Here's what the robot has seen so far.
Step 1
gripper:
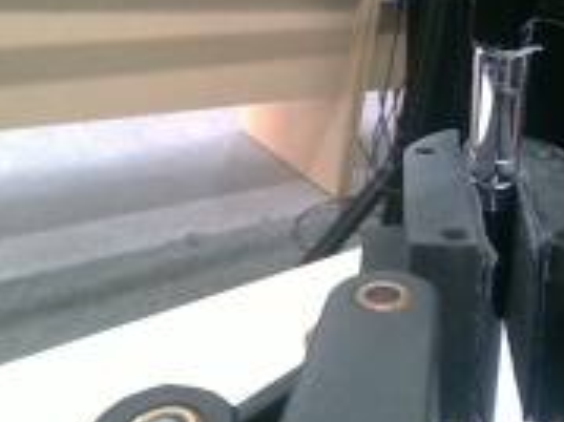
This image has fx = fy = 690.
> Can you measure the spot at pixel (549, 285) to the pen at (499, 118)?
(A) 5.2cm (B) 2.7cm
B
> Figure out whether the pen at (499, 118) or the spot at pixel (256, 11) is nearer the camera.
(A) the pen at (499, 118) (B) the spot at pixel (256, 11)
A
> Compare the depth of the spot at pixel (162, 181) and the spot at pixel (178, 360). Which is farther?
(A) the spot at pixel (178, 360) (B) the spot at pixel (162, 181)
B
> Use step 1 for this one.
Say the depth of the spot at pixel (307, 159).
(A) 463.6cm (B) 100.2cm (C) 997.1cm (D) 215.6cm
D
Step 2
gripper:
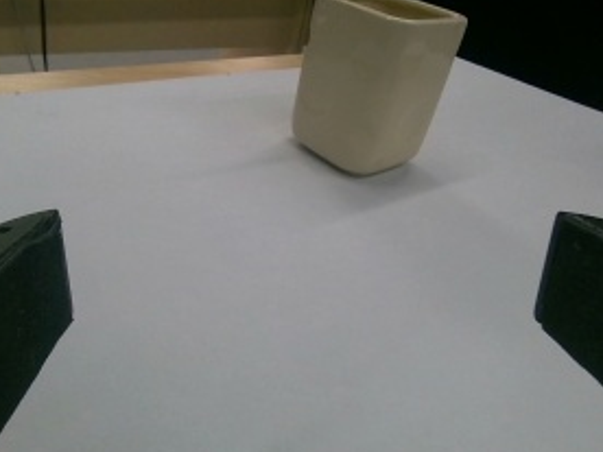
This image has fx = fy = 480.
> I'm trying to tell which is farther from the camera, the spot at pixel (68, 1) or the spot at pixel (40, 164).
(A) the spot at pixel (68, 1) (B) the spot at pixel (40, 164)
A
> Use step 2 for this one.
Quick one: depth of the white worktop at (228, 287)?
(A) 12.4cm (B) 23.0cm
B
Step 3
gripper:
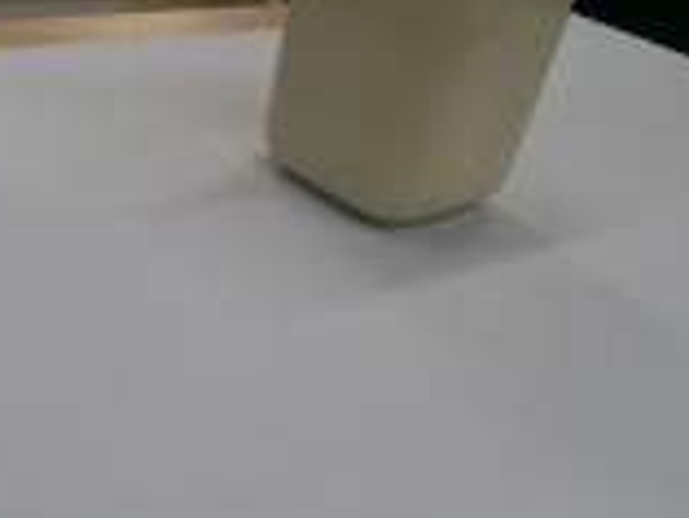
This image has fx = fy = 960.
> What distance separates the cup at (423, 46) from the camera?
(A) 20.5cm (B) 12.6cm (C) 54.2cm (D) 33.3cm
D
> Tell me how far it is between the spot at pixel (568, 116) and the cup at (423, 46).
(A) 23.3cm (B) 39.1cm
A
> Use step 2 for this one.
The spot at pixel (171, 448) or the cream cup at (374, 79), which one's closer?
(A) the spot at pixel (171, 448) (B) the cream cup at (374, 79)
A
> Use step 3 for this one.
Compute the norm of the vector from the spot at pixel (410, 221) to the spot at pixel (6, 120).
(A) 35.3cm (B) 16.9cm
B
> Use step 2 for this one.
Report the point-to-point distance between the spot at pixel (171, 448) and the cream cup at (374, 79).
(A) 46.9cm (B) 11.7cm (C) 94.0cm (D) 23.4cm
D
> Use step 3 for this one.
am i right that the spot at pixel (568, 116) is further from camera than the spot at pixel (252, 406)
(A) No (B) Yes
B
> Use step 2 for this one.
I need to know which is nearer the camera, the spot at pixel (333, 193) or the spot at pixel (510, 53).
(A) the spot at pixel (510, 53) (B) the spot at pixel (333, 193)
B
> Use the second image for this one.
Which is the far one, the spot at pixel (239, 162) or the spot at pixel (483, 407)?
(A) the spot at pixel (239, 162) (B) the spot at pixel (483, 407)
A
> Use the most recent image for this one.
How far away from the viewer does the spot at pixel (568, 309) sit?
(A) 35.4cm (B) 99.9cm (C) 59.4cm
A
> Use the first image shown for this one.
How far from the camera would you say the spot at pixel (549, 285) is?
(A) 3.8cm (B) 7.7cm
B
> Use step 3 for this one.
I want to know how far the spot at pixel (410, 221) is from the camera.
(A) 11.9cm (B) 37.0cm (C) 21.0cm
B
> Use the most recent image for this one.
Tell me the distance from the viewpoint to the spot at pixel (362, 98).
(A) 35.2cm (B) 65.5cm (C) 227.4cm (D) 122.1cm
A
